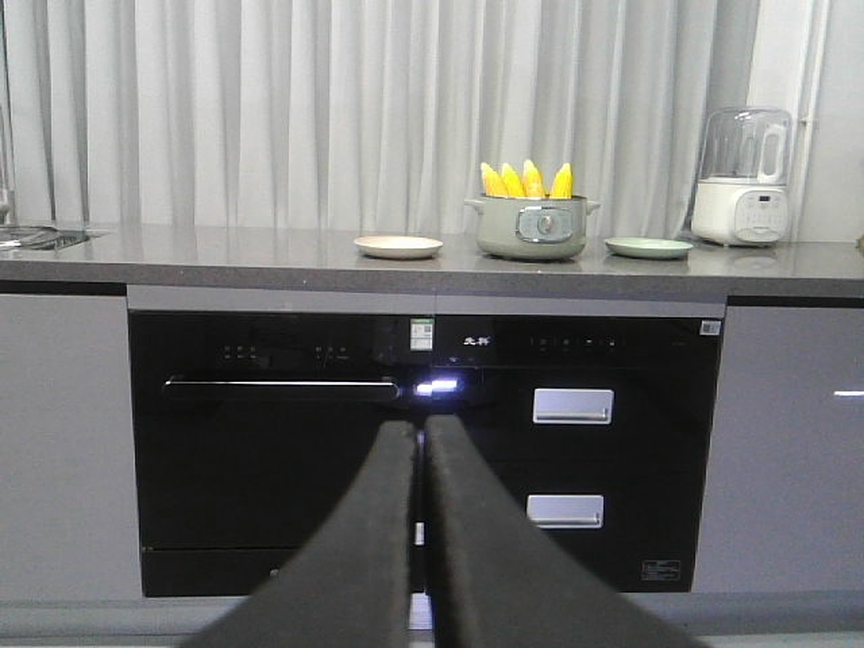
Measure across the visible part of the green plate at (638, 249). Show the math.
Actual span ≈ 17.9 cm
Edge pixels: (608, 249), (690, 249)
Apparent span = 690 − 608 = 82 px
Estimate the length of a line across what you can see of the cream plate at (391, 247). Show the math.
Actual span ≈ 18.0 cm
Edge pixels: (357, 247), (440, 247)
Apparent span = 440 − 357 = 83 px
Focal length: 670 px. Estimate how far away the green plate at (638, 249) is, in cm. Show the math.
Distance from the camera = focal length × actual span ÷ apparent span = 670 × 17.9 ÷ 82 = 146.3 cm
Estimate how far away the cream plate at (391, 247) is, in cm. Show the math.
Distance from the camera = focal length × actual span ÷ apparent span = 670 × 18.0 ÷ 83 = 145.3 cm
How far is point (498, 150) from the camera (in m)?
1.887
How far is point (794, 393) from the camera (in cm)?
139.7
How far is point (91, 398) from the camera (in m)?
1.295
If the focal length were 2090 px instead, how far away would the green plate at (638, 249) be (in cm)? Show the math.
Distance from the camera = focal length × actual span ÷ apparent span = 2090 × 17.9 ÷ 82 = 456.2 cm
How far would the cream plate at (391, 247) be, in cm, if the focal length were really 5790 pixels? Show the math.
Distance from the camera = focal length × actual span ÷ apparent span = 5790 × 18.0 ÷ 83 = 1255.7 cm
